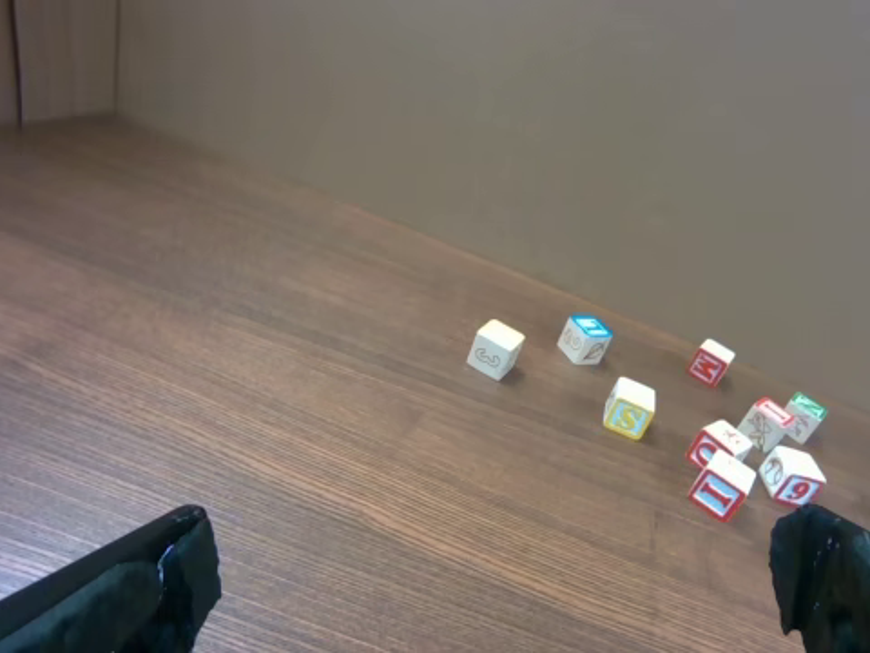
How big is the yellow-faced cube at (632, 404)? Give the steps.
True size ≈ 3.9 cm
Edge pixels: (618, 433), (641, 386)
Size in the image = √((641 - 618)² + (433 - 386)²) = 52 px
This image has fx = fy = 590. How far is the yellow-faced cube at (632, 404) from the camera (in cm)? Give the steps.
Distance = focal length × true size / size in the image = 590 × 3.9 / 52 = 44.2 cm
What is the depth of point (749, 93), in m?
0.509
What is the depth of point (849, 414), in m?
0.603
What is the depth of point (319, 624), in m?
0.249
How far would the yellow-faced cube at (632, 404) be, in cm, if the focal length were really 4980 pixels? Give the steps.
Distance = focal length × true size / size in the image = 4980 × 3.9 / 52 = 373.5 cm
